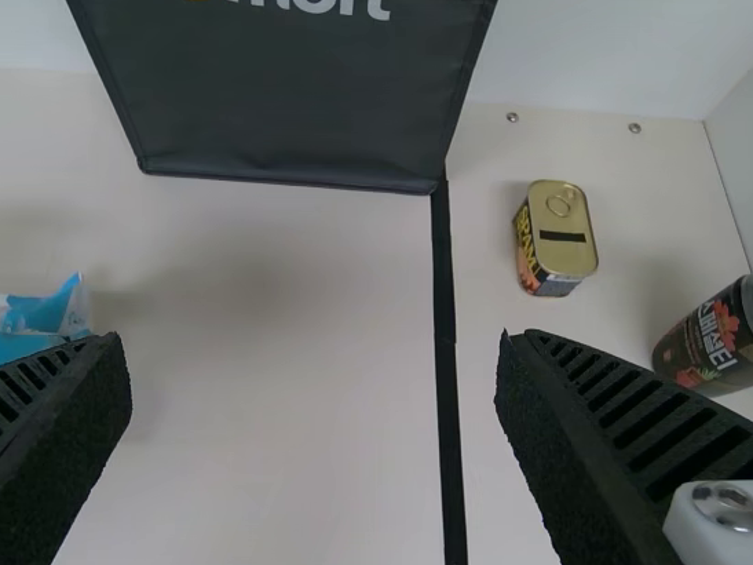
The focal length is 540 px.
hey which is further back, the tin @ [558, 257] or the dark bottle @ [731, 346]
tin
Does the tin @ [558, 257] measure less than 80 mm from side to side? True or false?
True
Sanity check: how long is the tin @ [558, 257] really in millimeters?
109
